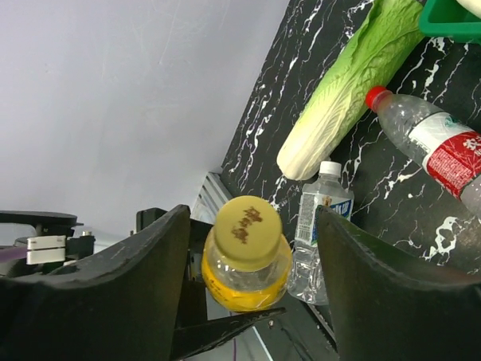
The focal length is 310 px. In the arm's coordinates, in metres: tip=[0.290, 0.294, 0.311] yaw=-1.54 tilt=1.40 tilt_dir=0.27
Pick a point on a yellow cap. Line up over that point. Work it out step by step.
Yellow cap: pixel (248, 232)
Spot straight below the gripper: (254, 213)
Gap right in the image ≈ 0.007 m
Gap up in the image ≈ -0.011 m
Image right, in the arm's axes = (cos(yaw), sin(yaw)) = (cos(-1.54), sin(-1.54)) = (0.031, -1.000)
Image up, in the arm's axes = (-sin(yaw), cos(yaw)) = (1.000, 0.031)
Move = gap right * image right + gap up * image up = 0.007 * (0.031, -1.000) + (-0.011) * (1.000, 0.031) = (-0.011, -0.007) m
Target = tip + move = (0.290, 0.294) + (-0.011, -0.007) = (0.279, 0.287) m
Length of the move = sqrt((-0.011)^2 + (-0.007)^2) = 0.013 m
Lined up already (within 0.02 m)? 0.013 < 0.02, so yes
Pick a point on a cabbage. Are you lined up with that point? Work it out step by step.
Cabbage: pixel (350, 82)
Spot straight below the gripper: (254, 213)
Gap right in the image ≈ -0.079 m, ignoring height (the point only appears right of the landing spot because of the viewpoint)
Gap up in the image ≈ 0.233 m
Image right, in the arm's axes = (cos(yaw), sin(yaw)) = (cos(-1.54), sin(-1.54)) = (0.031, -1.000)
Image up, in the arm's axes = (-sin(yaw), cos(yaw)) = (1.000, 0.031)
Move = gap right * image right + gap up * image up = -0.079 * (0.031, -1.000) + 0.233 * (1.000, 0.031) = (0.231, 0.086) m
Target = tip + move = (0.290, 0.294) + (0.231, 0.086) = (0.521, 0.380) m
Length of the move = sqrt(0.231^2 + 0.086^2) = 0.246 m
Lined up (within 0.02 m)? 0.246 >= 0.02, so no
